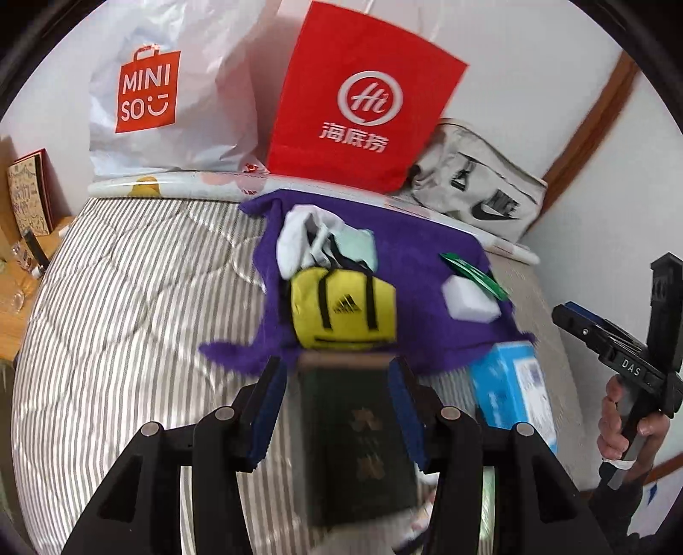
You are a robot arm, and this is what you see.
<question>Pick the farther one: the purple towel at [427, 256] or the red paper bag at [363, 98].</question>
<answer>The purple towel.</answer>
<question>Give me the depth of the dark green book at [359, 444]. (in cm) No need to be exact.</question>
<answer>15 centimeters.</answer>
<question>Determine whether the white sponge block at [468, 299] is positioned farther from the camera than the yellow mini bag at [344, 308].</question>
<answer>Yes.</answer>
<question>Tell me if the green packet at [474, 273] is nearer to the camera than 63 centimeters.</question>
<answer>Yes.</answer>
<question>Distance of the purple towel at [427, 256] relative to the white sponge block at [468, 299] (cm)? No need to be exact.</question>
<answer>10 centimeters.</answer>
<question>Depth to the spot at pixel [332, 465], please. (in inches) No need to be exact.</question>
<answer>5 inches.</answer>
